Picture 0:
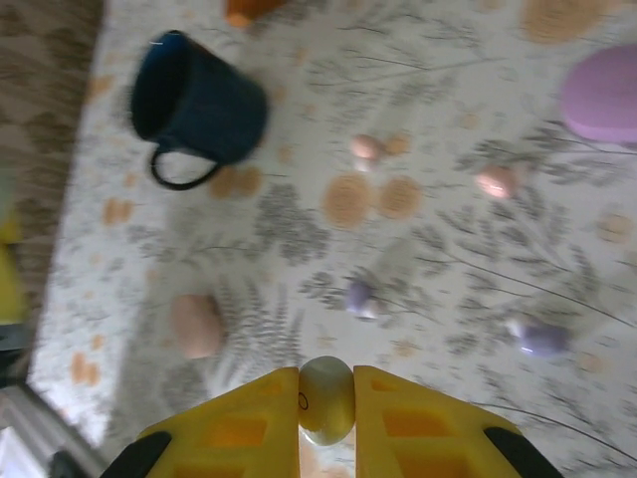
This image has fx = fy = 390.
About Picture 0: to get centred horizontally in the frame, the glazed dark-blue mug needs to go right.
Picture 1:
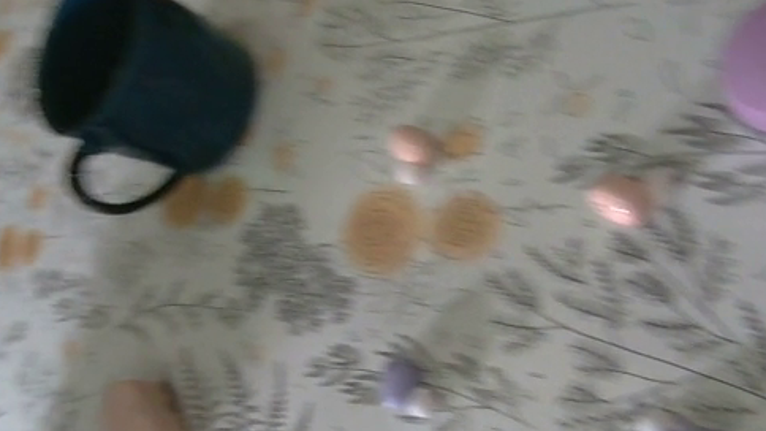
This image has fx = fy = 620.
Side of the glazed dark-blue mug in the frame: left.
